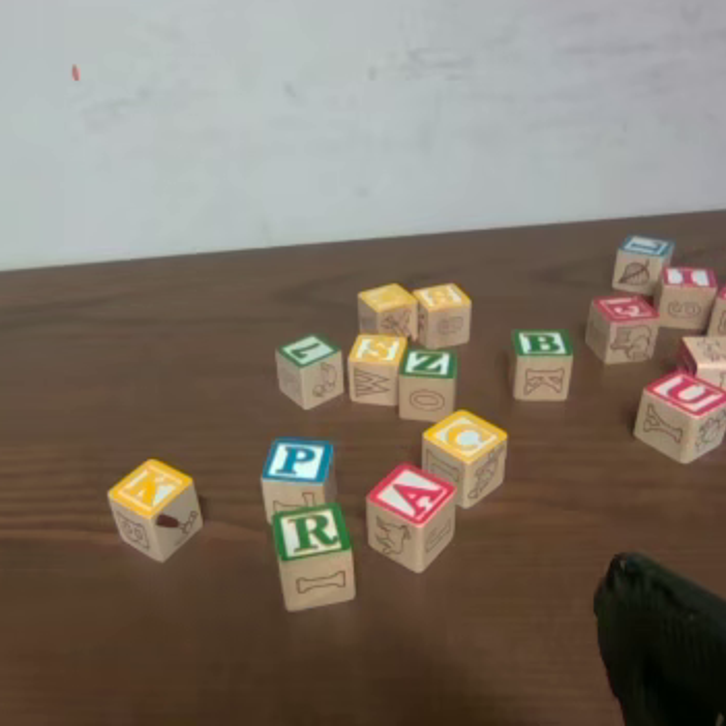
Prompt: What's the forward offset of the yellow block at (x=154, y=485) from the fingertips along the tool axis? Report lengths in centimeters.
Response: 18.4

Prompt: Quick check: fingertips to the blue-lettered cube at (x=300, y=458), along the approach axis, how far? Report lengths in centimeters.
Response: 19.4

Prompt: how far sideways is the yellow block at (x=154, y=485) from the tool tip
Report lengths in centimeters.
Response: 5.3 left

